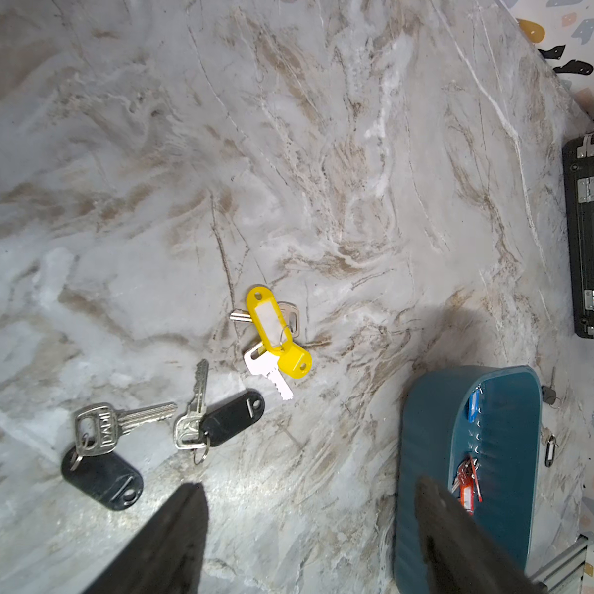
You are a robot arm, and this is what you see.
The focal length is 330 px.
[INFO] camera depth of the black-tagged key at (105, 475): 7.5 in
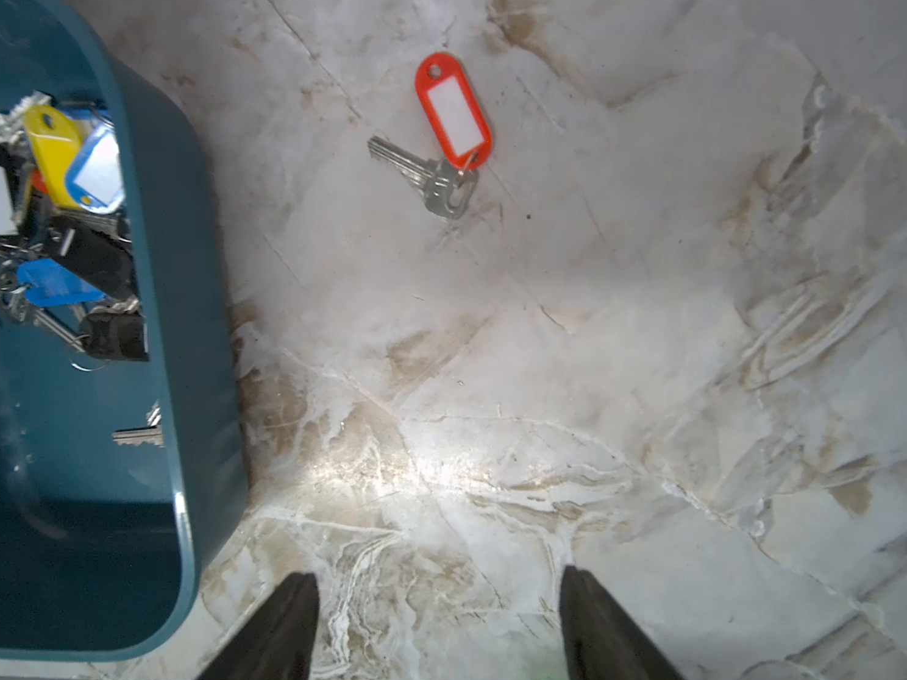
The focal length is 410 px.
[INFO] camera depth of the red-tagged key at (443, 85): 7.2 in
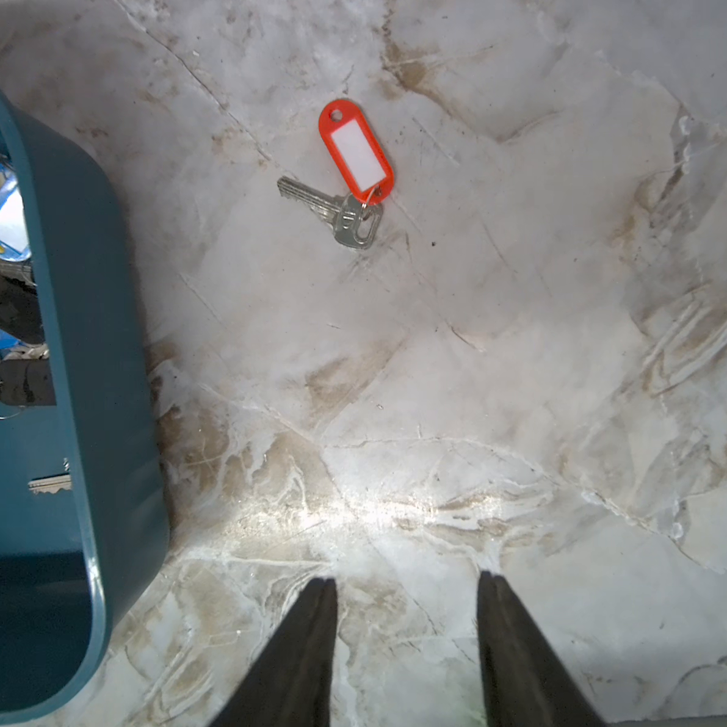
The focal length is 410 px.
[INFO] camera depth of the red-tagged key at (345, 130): 7.8 in
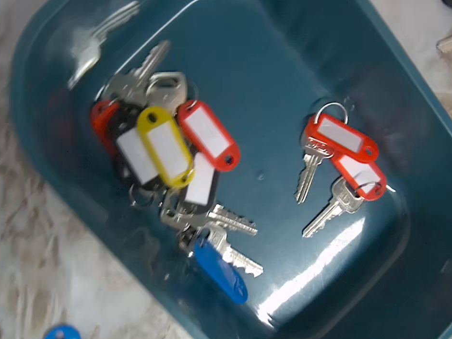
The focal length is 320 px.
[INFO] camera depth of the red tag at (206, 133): 8.0 in
